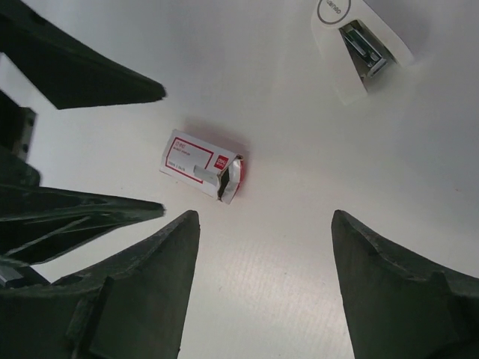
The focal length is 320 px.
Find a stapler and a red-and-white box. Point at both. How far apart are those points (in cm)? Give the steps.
Stapler: at (360, 44), depth ≈ 19.0 cm
Red-and-white box: at (199, 164), depth ≈ 25.2 cm
Difference in the image plane ≈ 12.8 cm
Depth difference = 25.2 - 19.0 = 6.2 cm
Straight-line distance = √(difference in the image plane² + depth difference²) = √(12.8² + 6.2²) = 14.2 cm
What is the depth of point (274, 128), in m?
0.238
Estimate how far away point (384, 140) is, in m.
0.201
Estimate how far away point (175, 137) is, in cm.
26.9
